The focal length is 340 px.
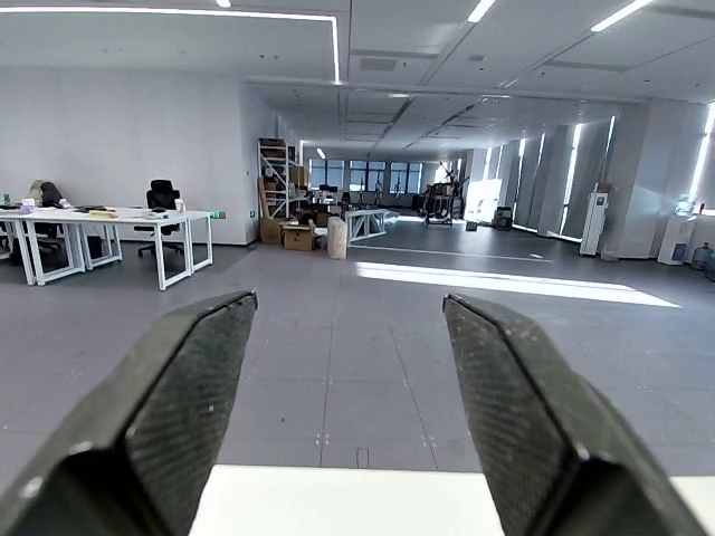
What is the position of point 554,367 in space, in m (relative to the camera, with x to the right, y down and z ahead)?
(0.035, 0.015, 0.061)

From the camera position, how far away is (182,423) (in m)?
0.061

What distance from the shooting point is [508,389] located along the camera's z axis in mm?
64

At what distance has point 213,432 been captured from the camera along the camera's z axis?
73mm

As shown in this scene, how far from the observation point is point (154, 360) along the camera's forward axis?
60 millimetres

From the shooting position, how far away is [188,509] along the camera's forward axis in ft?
0.203

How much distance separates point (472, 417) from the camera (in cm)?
8.1

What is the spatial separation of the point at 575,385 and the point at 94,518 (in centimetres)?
7.6

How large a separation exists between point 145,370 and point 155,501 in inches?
0.81

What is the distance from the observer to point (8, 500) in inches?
1.56

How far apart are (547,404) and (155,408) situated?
0.063 meters

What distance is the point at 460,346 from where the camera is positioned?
86 mm

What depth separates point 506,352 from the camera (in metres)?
0.065

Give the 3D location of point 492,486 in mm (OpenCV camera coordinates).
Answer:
(28, 42, 71)

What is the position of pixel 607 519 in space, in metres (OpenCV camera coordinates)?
(0.035, 0.032, 0.046)
